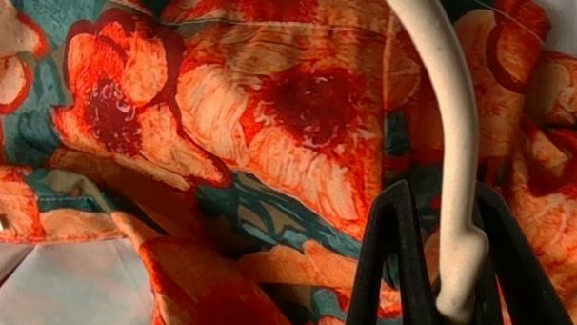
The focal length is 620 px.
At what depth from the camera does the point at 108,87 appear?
0.301 metres

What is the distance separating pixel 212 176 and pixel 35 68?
9.9cm

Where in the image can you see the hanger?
(439, 68)

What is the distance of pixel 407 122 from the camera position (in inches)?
10.66

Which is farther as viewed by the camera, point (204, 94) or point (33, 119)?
point (33, 119)

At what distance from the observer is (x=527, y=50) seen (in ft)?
0.997

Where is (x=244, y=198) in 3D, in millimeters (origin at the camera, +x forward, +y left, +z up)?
(315, 21, -19)

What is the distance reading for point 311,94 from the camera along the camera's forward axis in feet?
0.861

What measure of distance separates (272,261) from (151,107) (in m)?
0.098

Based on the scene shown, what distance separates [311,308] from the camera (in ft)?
1.040

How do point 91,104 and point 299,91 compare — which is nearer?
point 299,91

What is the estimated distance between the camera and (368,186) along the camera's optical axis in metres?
0.254

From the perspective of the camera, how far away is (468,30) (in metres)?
0.308

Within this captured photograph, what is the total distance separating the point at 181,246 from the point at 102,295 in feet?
0.181

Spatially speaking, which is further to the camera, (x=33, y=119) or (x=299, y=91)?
(x=33, y=119)

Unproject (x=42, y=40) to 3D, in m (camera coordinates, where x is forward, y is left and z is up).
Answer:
(0.315, 0.113, 0.056)

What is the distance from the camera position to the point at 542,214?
288 millimetres

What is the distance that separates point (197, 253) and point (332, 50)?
12.5 cm
